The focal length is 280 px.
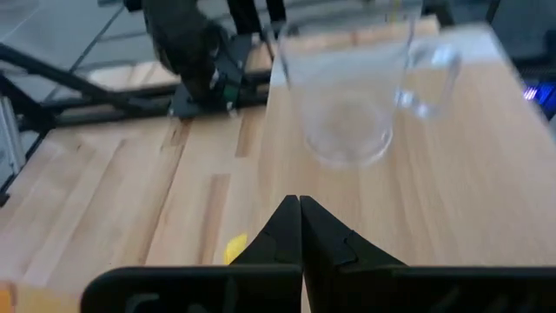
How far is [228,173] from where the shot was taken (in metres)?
0.411

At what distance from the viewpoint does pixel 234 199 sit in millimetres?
382

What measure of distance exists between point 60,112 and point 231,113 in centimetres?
39.2

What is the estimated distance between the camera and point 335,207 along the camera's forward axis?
0.188 meters

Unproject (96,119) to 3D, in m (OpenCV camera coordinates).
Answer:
(-0.349, -0.075, 0.549)

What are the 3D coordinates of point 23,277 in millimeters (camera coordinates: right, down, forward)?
(-345, 164, 384)

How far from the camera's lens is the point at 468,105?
210 mm

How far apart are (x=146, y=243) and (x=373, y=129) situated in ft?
1.052

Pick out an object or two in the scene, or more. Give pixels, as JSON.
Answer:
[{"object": "glass", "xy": [348, 96]}]

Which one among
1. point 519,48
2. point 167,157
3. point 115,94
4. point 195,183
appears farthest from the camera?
point 519,48

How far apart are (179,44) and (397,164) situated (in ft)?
1.093

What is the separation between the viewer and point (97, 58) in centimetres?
251.8

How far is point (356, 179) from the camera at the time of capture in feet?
0.642

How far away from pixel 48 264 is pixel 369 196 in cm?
44.4

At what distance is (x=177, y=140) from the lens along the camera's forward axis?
18.70 inches

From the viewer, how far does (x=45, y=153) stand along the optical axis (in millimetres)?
537

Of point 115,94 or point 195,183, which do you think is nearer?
point 195,183

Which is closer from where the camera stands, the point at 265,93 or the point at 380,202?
the point at 380,202
